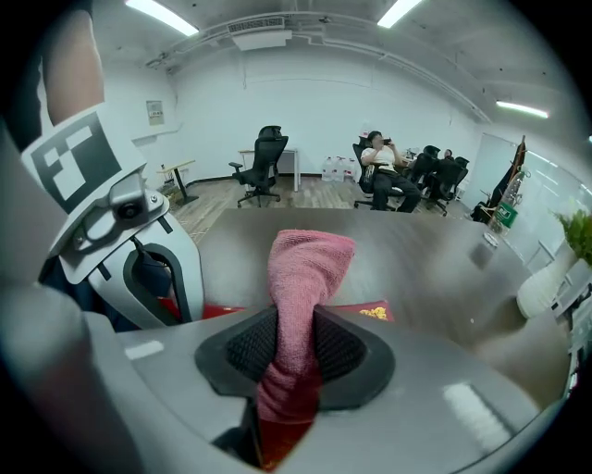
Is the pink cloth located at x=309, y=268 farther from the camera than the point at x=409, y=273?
No.
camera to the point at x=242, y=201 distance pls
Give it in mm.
I'd estimate 2122 millimetres.
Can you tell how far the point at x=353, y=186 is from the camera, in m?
The point at x=353, y=186 sits about 2.680 metres away.
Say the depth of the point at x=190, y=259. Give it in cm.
Depth: 10.1 centimetres.
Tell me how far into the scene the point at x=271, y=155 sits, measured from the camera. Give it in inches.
I'd say 59.6 inches.
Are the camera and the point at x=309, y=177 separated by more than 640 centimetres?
No.
